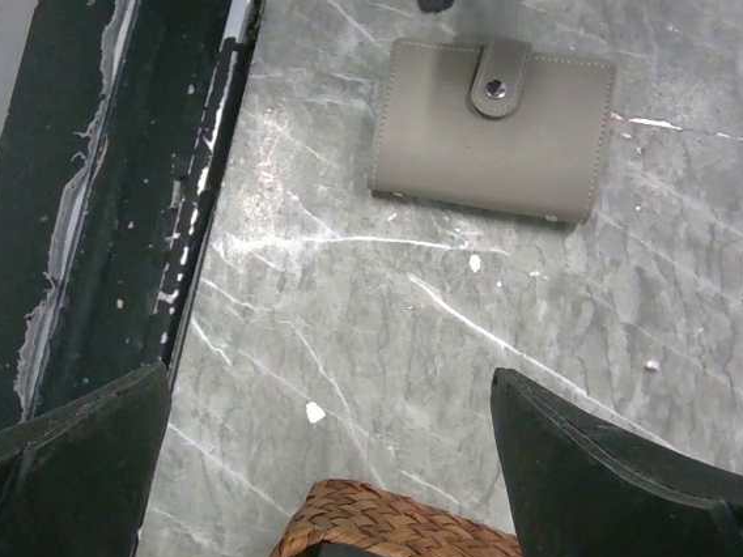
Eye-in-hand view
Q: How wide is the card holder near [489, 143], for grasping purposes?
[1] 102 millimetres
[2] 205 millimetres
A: [1] 102 millimetres
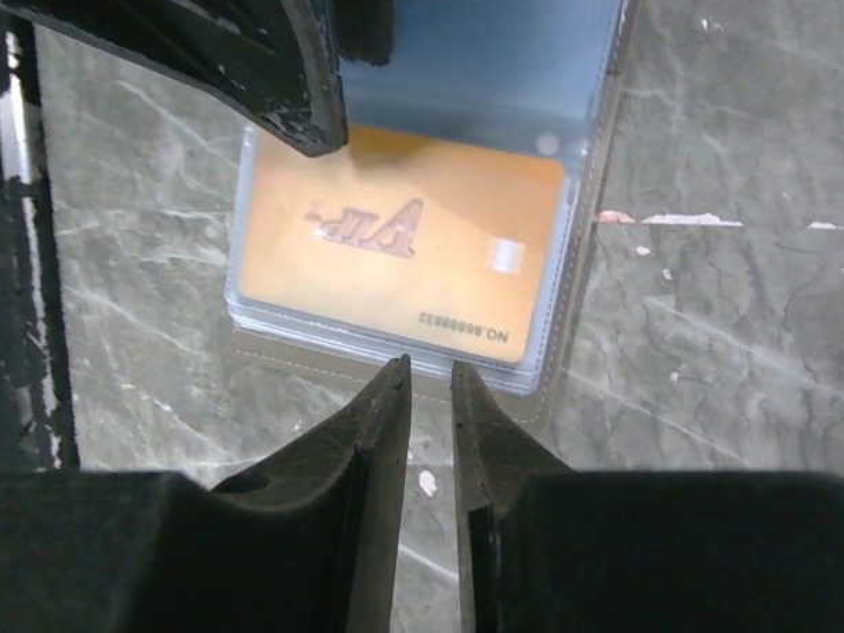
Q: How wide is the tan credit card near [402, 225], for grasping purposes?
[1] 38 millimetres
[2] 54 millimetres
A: [2] 54 millimetres
